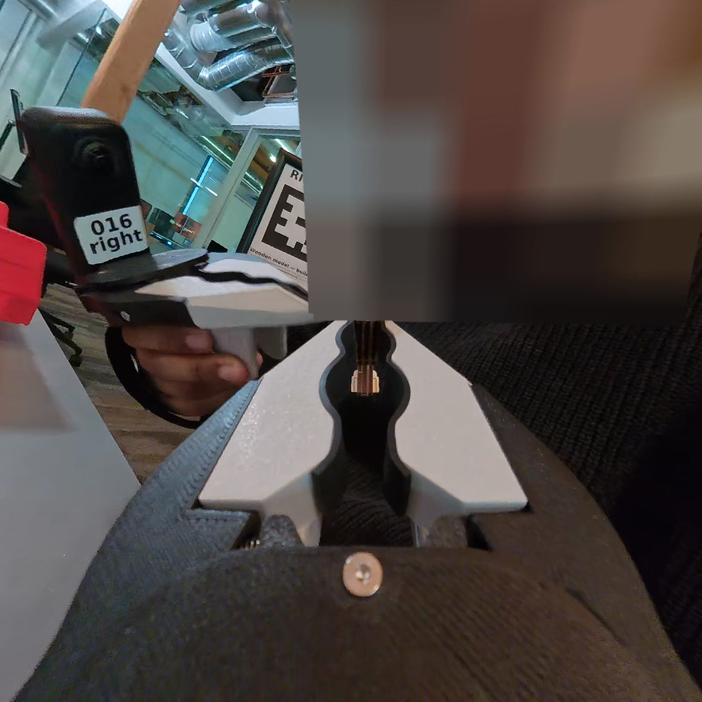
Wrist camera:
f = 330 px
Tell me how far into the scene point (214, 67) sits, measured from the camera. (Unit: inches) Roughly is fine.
About 127 in from the camera.
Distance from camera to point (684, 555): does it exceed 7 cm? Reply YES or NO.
YES.
